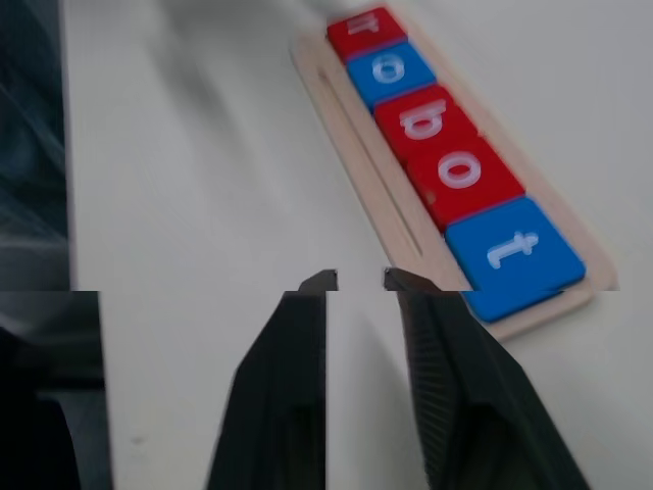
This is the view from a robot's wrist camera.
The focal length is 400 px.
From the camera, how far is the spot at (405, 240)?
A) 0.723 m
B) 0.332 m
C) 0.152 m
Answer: C)
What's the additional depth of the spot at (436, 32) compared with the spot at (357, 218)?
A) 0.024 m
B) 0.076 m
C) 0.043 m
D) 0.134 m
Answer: C)
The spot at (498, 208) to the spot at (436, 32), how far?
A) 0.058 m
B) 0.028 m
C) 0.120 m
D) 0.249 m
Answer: C)
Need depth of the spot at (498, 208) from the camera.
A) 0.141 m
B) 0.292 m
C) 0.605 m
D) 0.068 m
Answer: A)
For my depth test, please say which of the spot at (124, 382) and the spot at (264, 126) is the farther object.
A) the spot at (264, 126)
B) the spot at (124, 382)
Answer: A)
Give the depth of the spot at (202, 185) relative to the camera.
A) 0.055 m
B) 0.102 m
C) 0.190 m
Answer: C)
